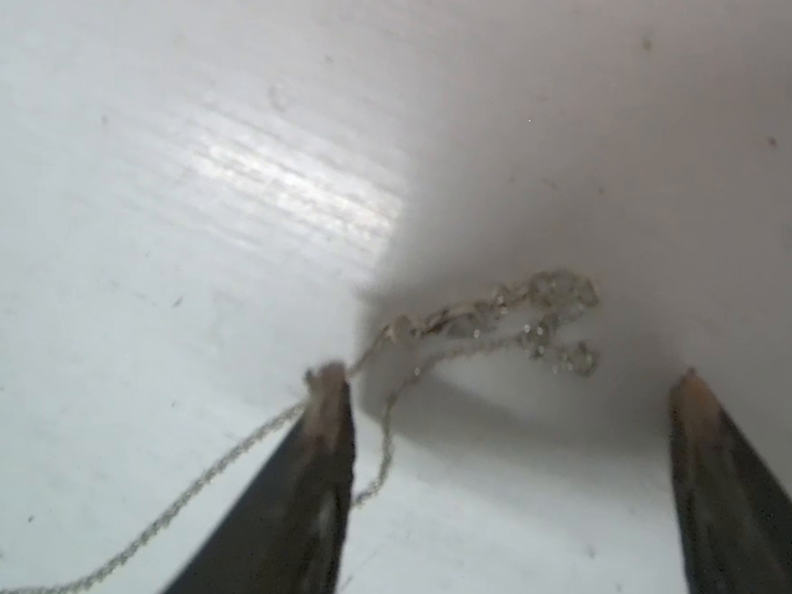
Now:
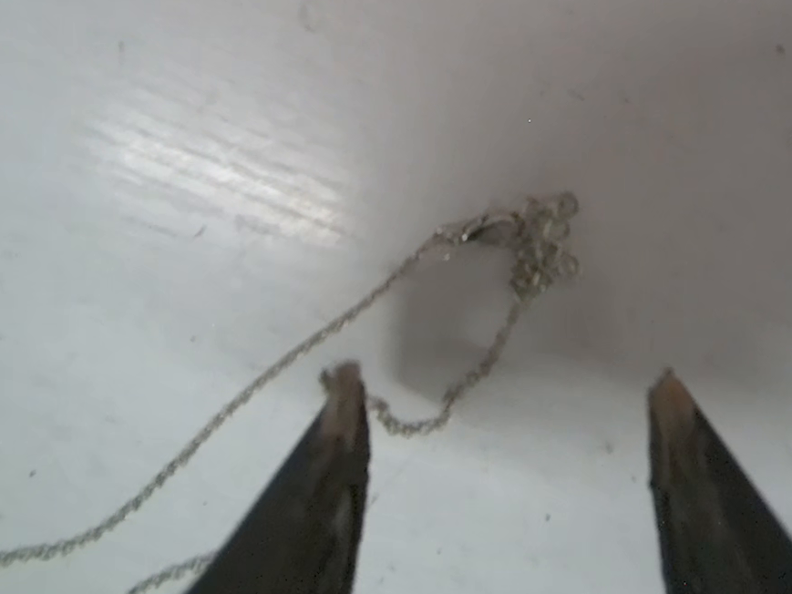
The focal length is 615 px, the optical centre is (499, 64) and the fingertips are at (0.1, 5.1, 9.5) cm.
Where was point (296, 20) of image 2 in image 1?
[265, 99]
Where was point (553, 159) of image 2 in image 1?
[529, 247]
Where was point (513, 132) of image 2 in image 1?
[486, 215]
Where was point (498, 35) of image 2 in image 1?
[466, 118]
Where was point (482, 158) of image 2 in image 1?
[453, 242]
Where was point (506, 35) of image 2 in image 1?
[475, 118]
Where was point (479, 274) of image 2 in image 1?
[464, 352]
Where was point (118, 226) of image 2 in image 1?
[104, 289]
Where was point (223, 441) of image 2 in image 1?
[206, 504]
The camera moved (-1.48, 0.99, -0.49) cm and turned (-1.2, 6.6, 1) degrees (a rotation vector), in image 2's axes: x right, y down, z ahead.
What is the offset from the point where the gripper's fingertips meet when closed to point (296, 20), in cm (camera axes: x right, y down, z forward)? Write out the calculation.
Match in image 1: (265, 99)
Lens distortion: small
Corrected for the turn = (265, 99) rotated by (1.2, -6.6, -1) degrees = (181, 93)
Disparity in x = 181 - 296 = -115 px
Pixels from centre = 181 - 499 = -318 px
Depth = (focal length * move right - pixels from centre * move ahead) / disparity = (615 * (-1.48) - (-318) * (-0.49)) / (-115) = (-910.2 - 155.82) / (-115) = -1066.02 / (-115) = 9.3 cm
Right of the camera = (x - centre x) * depth / focal length = (296 - 499) * 9.3 / 615 = -3.1 cm
Down from the camera = (y - centre y) * depth / focal length = (20 - 64) * 9.3 / 615 = -0.7 cm
From the fingertips = (right, down, depth) - fingertips = (-3.1, -0.7, 9.3) - (0.1, 5.1, 9.5) = (-3.2, -5.8, -0.2) cm
Between the fingers? no
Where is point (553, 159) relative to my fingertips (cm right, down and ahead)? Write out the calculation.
Match in image 1: (529, 247)
Lens distortion: small
Corrected for the turn = (529, 247) rotated by (1.2, -6.6, -1) degrees = (461, 233)
Disparity in x = 461 - 553 = -92 px
Pixels from centre = 461 - 499 = -38 px
Depth = (focal length * move right - pixels from centre * move ahead) / disparity = (615 * (-1.48) - (-38) * (-0.49)) / (-92) = (-910.2 - 18.62) / (-92) = -928.82 / (-92) = 10.1 cm
Right of the camera = (x - centre x) * depth / focal length = (553 - 499) * 10.1 / 615 = 0.9 cm
Down from the camera = (y - centre y) * depth / focal length = (159 - 64) * 10.1 / 615 = 1.6 cm
From the fingertips = (right, down, depth) - fingertips = (0.9, 1.6, 10.1) - (0.1, 5.1, 9.5) = (0.8, -3.5, 0.6) cm
Between the fingers? no
